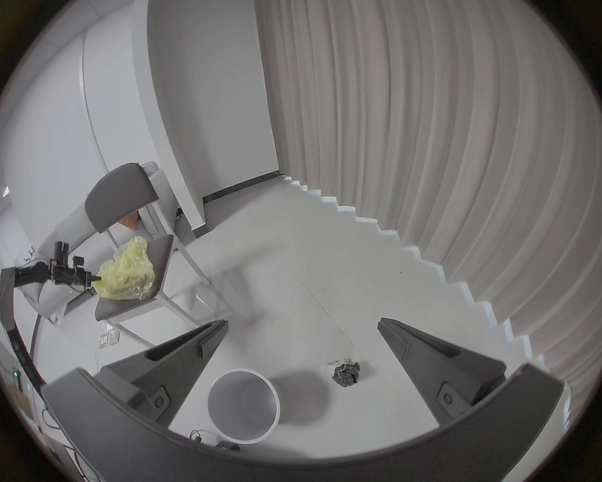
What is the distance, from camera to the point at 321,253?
1.038 metres

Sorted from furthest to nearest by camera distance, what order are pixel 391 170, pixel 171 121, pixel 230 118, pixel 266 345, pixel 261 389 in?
1. pixel 230 118
2. pixel 171 121
3. pixel 391 170
4. pixel 266 345
5. pixel 261 389

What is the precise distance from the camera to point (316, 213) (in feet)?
4.576

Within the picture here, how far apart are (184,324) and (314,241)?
97.0cm

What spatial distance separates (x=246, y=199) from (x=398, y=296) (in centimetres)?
173.8

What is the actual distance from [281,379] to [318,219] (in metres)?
1.101

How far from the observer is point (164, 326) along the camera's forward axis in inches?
28.32

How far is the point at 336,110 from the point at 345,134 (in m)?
0.229

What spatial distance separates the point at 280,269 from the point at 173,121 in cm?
187.8

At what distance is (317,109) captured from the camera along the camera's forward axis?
3.406ft

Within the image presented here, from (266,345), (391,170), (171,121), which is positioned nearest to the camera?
(266,345)

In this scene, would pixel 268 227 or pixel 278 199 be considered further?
pixel 278 199

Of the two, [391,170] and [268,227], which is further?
[268,227]

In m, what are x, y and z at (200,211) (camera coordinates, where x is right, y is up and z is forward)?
(-0.921, 0.280, 1.340)

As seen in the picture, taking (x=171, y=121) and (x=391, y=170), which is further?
(x=171, y=121)

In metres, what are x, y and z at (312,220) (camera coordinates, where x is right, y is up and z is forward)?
(0.097, 0.178, 1.324)

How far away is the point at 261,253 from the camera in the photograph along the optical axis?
1102 mm

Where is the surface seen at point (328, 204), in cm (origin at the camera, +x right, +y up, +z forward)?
(26.6, 35.8, 149.9)

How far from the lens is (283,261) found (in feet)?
3.369

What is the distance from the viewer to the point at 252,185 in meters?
2.087

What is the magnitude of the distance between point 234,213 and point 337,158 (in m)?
1.111

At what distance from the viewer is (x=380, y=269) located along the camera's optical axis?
0.886 m

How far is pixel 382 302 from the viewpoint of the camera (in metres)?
0.735
